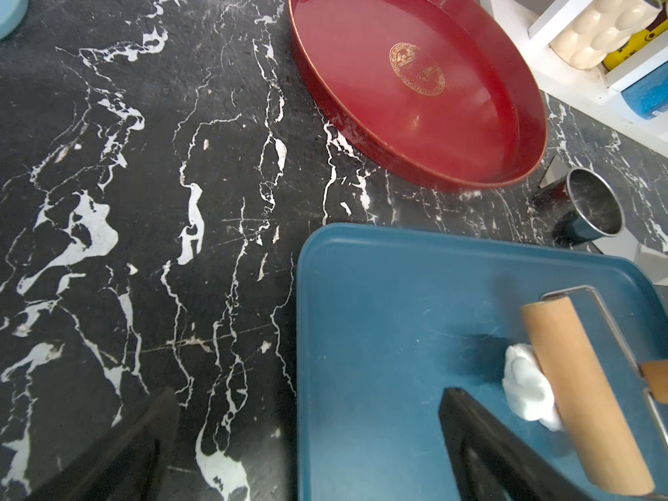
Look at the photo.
What is the distance between the camera and the point at <392, 31>?
A. 0.32 meters
B. 0.17 meters
A.
Range to the point at <252, 135>?
A. 0.37 meters
B. 0.21 meters
B.
what is distance of the point at <332, 205> to the camera
A. 0.34 meters
B. 0.21 meters
B.
Estimate depth: the point at <464, 320>.
A. 0.22 meters
B. 0.12 meters
A.
For this image, determine the depth of the point at <514, 295>.
A. 0.25 meters
B. 0.17 meters
A.
Need depth of the point at <231, 164> from the camera.
A. 0.11 meters
B. 0.34 meters
C. 0.06 meters
D. 0.19 meters
D.
Looking at this photo, what's the depth of the point at <459, 260>?
A. 0.39 meters
B. 0.64 meters
C. 0.24 meters
C.
Report the point-to-point distance between the point at <252, 135> and the point at <514, 295>.
A. 0.25 meters
B. 0.43 meters
A.
